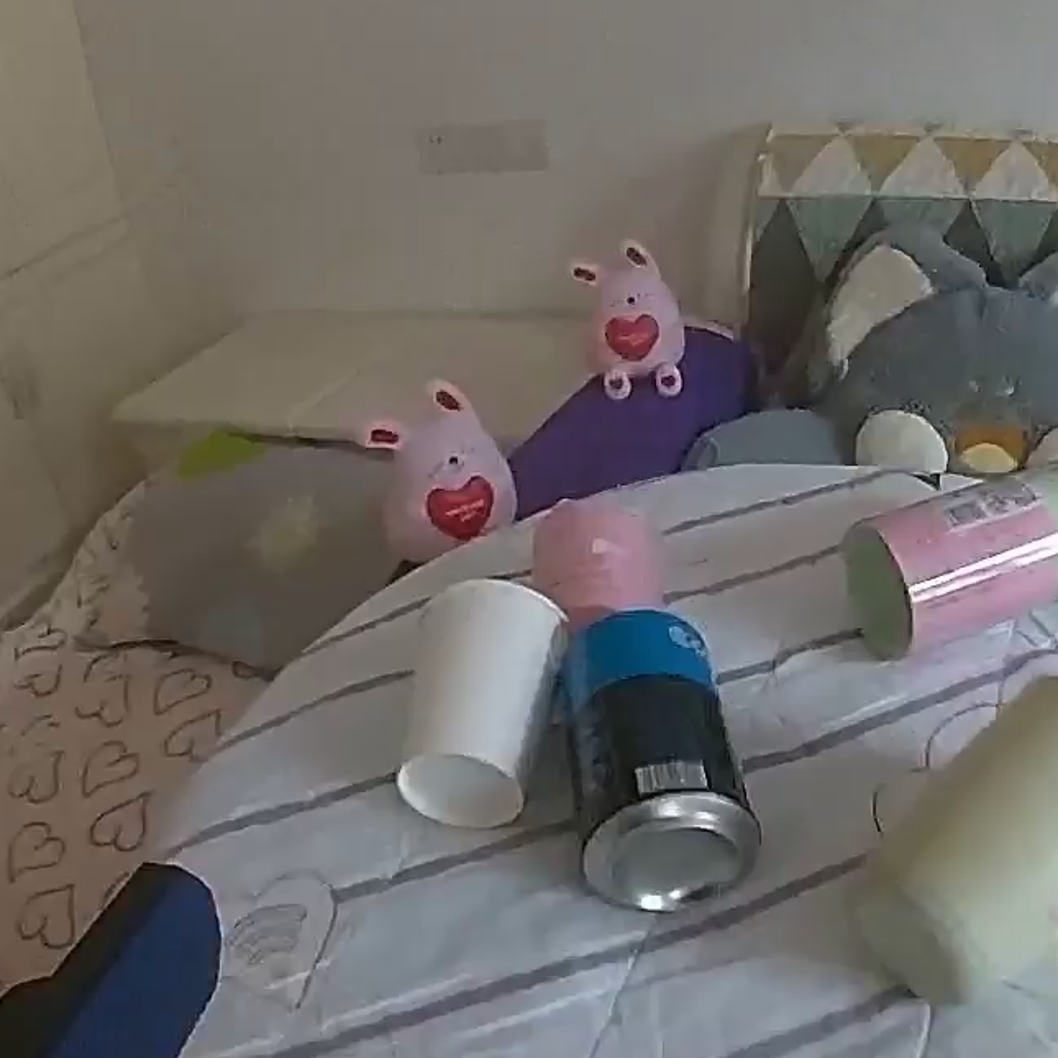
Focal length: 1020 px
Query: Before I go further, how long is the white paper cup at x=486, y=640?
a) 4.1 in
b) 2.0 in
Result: a
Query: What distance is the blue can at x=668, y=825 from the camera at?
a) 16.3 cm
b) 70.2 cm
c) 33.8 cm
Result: c
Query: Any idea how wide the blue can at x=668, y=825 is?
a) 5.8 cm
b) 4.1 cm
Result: a
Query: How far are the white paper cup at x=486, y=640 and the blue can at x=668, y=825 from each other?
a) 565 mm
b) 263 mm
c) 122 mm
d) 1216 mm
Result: c
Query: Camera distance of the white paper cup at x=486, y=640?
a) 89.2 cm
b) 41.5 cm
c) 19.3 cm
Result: b
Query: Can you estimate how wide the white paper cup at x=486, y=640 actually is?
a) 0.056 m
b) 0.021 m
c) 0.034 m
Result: a
